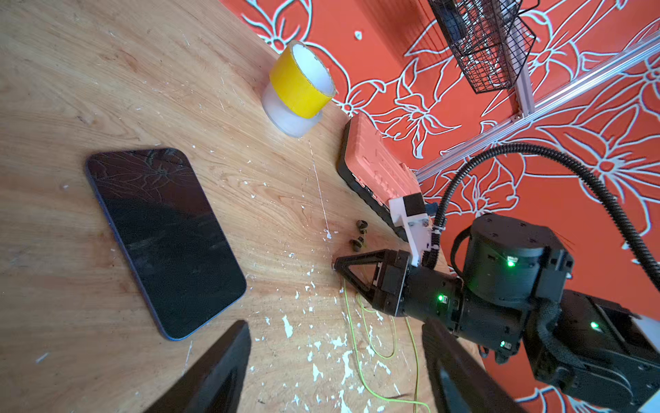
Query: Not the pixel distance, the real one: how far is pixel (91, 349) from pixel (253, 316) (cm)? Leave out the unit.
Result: 10.6
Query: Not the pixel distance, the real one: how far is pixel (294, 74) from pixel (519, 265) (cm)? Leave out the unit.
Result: 31.9
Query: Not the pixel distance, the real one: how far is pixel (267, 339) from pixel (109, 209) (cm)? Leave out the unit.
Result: 16.2
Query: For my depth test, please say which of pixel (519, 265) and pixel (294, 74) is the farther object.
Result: pixel (294, 74)
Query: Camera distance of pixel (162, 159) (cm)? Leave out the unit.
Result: 21.3
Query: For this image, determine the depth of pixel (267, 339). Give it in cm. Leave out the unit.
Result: 21.7
